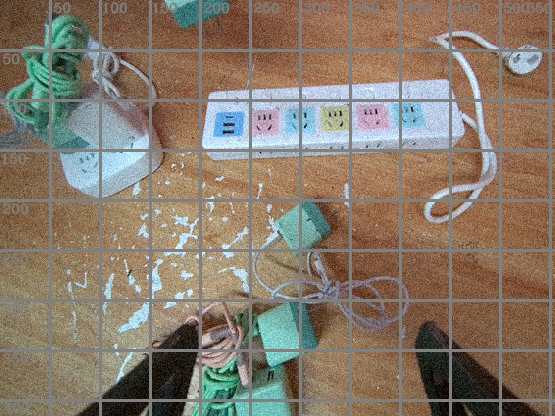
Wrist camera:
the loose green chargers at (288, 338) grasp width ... 4.5 cm
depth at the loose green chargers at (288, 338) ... 20.1 cm
